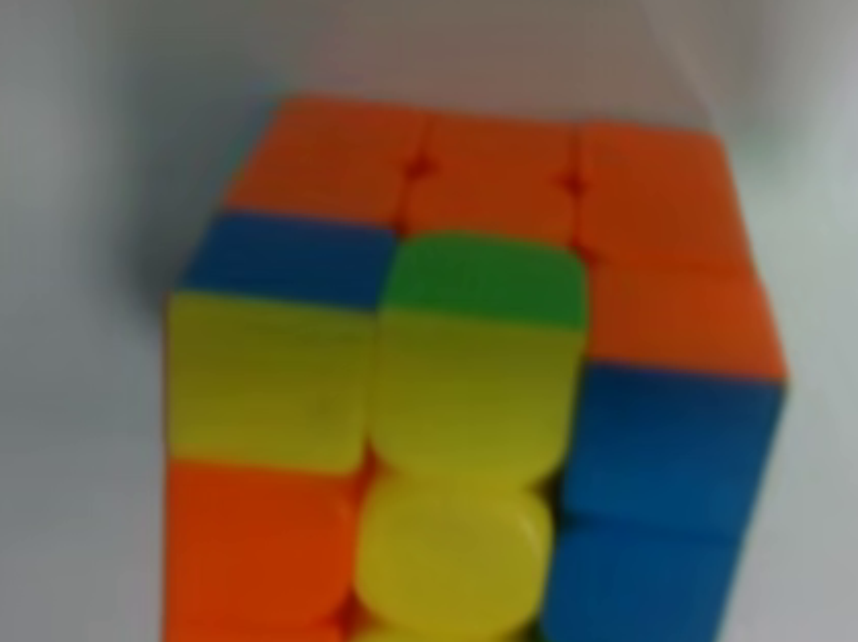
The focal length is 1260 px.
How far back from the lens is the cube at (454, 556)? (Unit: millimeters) 135 mm.
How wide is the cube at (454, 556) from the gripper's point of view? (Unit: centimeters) Probably around 2.0 cm.
